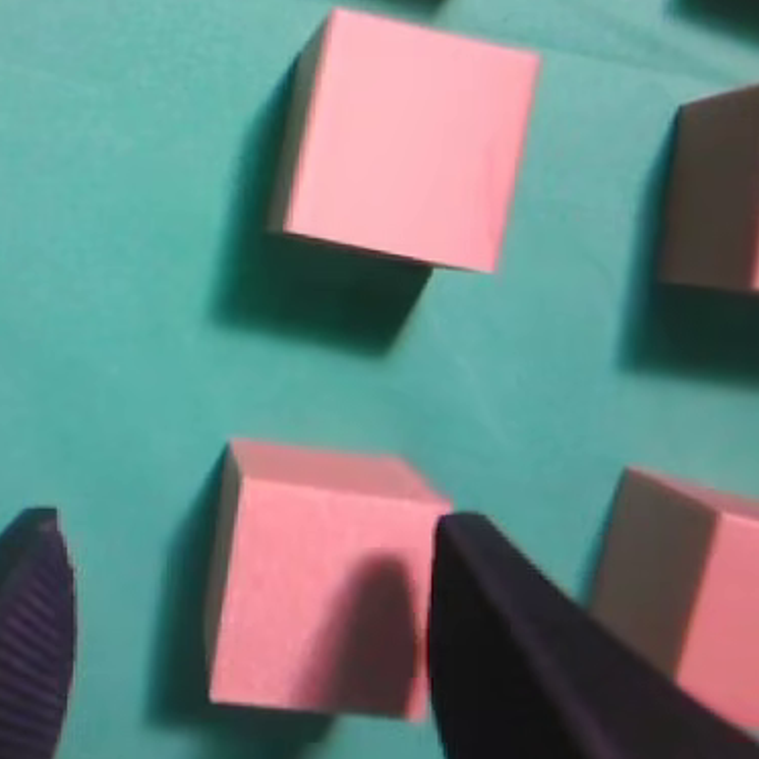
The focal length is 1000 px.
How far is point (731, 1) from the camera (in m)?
0.17
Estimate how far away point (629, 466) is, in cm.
16.8
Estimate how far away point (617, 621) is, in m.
0.16
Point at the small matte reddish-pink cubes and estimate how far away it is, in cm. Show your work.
Location: (407, 139)
Edges: (378, 253), (427, 28)
Size in the image = sqrt((427 - 378)**2 + (253 - 28)**2) = 230 px
Real size ~ 3.1 cm
Distance = focal length * real size / size in the image = 1000 * 3.1 / 230 = 13.5 cm
